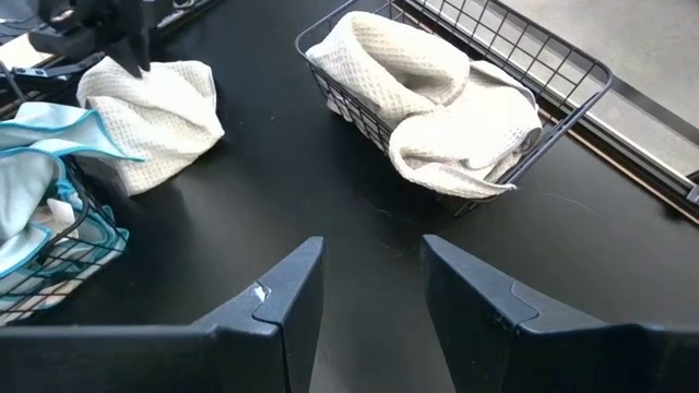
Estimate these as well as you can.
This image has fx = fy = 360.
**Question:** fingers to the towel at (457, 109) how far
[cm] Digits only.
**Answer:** 32

